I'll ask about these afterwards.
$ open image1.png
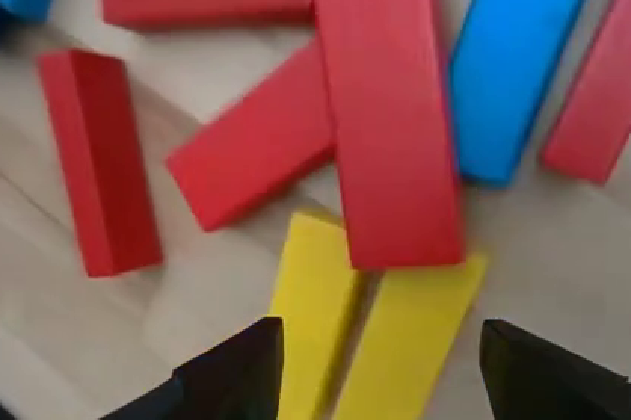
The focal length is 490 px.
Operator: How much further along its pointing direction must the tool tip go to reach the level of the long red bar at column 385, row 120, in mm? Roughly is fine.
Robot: 27
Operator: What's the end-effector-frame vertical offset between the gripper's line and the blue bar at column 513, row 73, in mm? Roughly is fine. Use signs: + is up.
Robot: +55
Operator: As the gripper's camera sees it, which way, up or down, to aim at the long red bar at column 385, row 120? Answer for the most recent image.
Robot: up
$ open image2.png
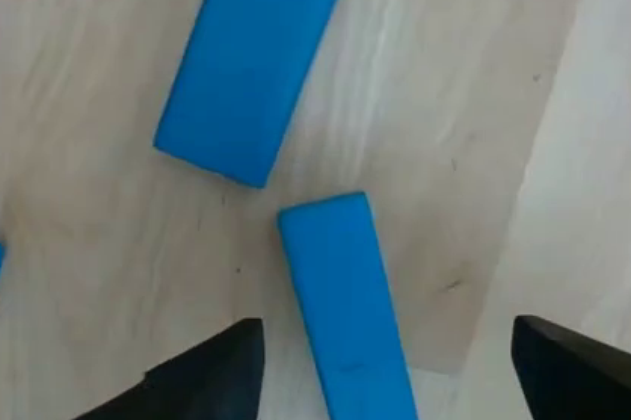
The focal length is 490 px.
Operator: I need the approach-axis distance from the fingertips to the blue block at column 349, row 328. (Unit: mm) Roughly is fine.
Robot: 17
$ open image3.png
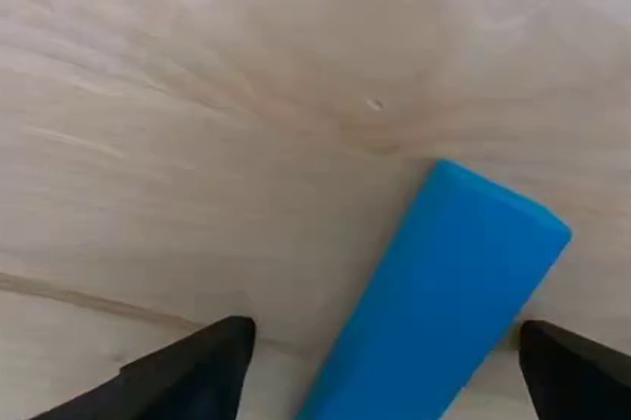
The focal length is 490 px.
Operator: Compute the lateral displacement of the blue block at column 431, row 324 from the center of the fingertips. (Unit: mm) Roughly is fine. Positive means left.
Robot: -6
